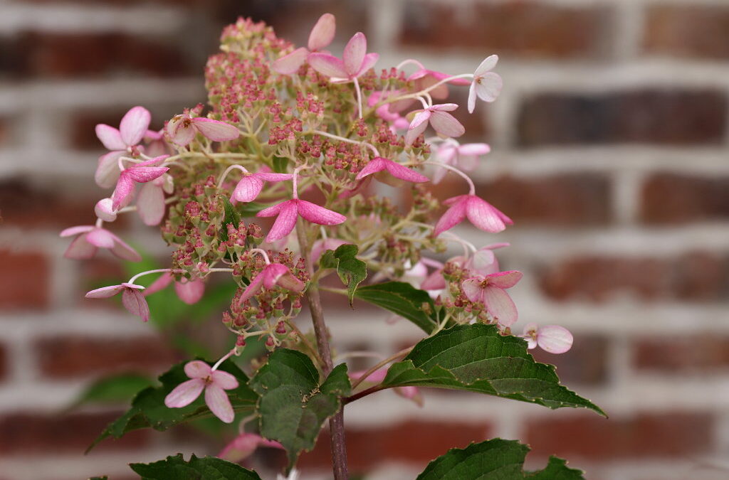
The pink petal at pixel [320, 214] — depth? Approx. 16.1 inches.
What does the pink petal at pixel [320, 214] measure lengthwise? Approx. 0.7 inches.
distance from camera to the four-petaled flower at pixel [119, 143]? Approx. 18.3 inches.
